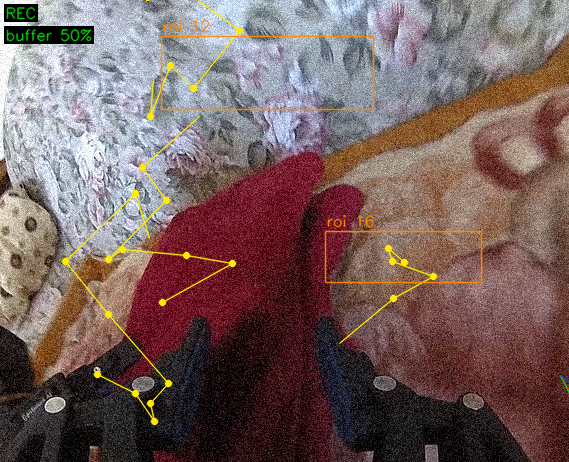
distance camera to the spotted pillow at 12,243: 49.3 centimeters.
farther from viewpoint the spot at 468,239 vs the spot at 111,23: The spot at 111,23.
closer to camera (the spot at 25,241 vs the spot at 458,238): The spot at 458,238.
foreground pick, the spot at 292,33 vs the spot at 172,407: The spot at 172,407.
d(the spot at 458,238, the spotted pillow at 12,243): 79.3 centimeters.
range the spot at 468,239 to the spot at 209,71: 32.6 centimeters.
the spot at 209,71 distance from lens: 32.7 centimeters.
